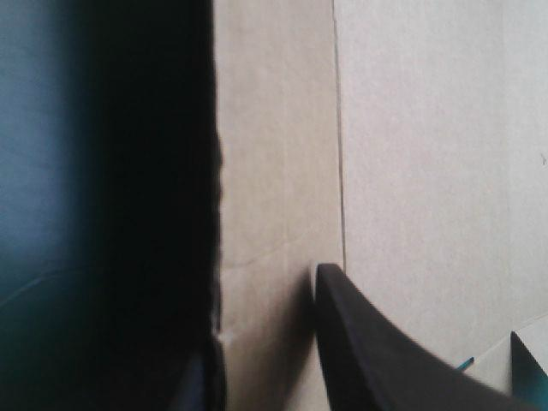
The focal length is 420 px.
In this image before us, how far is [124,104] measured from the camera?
10.7 centimetres

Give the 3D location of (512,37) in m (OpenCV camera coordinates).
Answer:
(0.163, -0.099, 0.289)

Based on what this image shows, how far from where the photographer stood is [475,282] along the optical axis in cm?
25.2

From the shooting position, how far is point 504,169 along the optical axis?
0.28m

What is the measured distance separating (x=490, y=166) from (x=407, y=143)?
0.320ft

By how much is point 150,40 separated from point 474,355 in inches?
9.77

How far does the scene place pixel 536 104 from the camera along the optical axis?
32.2cm

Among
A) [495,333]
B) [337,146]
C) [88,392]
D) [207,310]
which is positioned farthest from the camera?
[495,333]

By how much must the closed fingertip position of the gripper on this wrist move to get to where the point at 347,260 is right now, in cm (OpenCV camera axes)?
(2.9, -0.1, 5.0)

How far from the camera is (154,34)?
0.11 meters

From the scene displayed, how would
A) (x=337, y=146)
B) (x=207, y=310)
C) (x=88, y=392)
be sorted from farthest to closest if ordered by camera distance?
(x=337, y=146)
(x=207, y=310)
(x=88, y=392)

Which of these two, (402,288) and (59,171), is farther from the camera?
(402,288)

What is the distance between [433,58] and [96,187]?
0.594ft

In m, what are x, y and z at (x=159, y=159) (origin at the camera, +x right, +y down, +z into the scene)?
(-0.030, -0.007, 0.113)

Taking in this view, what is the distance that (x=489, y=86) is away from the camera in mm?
264

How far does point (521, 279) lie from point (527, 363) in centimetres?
5.6

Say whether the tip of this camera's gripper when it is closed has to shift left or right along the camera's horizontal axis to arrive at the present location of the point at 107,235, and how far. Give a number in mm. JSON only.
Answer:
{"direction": "left", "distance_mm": 42}

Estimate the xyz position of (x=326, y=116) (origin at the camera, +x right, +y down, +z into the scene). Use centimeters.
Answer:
(2.1, -2.5, 15.5)

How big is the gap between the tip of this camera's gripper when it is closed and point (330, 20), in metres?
0.10

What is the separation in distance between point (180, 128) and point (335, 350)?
0.07 metres

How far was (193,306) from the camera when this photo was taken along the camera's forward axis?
0.09 metres

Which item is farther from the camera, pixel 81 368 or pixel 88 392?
pixel 81 368

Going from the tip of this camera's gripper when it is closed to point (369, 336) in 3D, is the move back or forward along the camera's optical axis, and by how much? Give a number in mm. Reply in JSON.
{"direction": "back", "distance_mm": 40}

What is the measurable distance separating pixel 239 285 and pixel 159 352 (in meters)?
0.02

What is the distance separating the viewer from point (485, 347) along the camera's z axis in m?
0.26

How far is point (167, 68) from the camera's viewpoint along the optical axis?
0.12 metres

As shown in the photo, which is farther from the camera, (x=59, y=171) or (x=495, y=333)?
(x=495, y=333)
